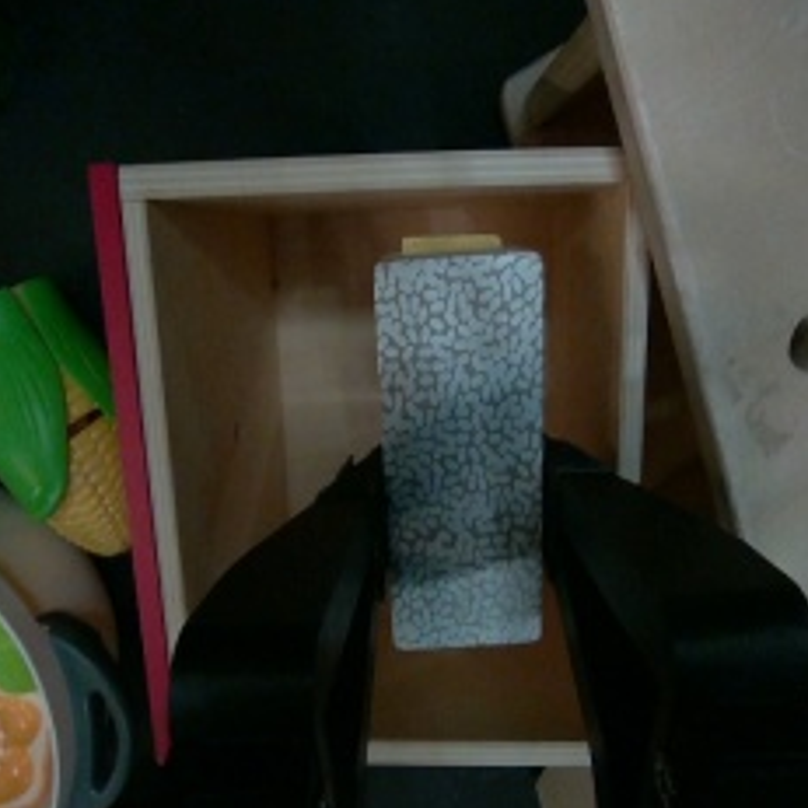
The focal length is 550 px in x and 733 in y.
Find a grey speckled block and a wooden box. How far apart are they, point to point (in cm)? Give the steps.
Grey speckled block: pixel (459, 337), depth ≈ 11.4 cm
Wooden box: pixel (239, 306), depth ≈ 17.7 cm
Difference across the image ≈ 6.9 cm
Depth difference = 17.7 - 11.4 = 6.3 cm
Straight-line distance = √(difference across the image² + depth difference²) = √(6.9² + 6.3²) = 9.3 cm
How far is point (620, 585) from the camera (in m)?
0.087
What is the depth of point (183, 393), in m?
0.138
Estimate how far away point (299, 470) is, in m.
0.224
